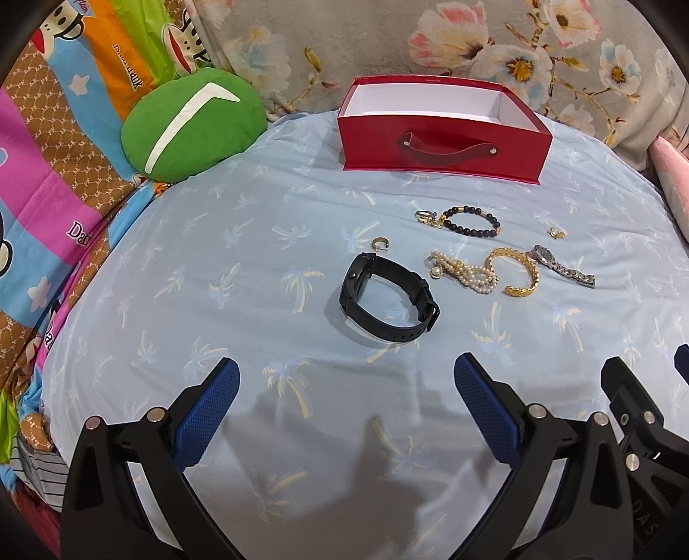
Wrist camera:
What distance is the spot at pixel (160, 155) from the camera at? About 419 mm.
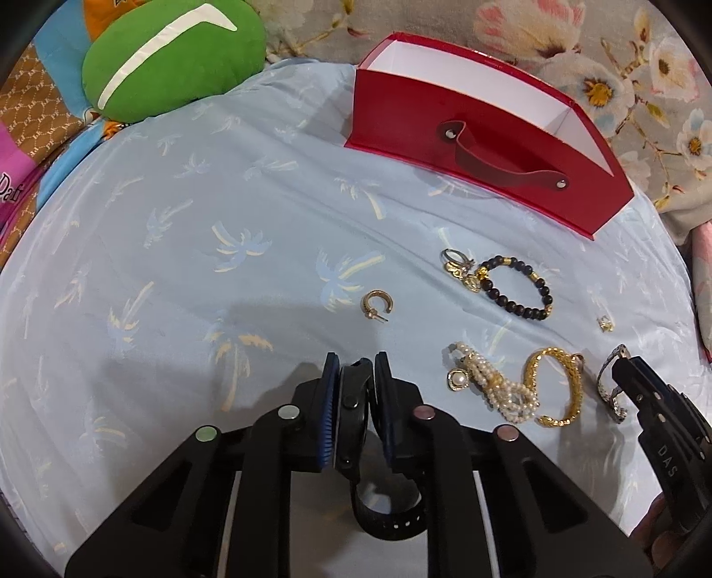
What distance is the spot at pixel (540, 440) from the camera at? About 127 mm.
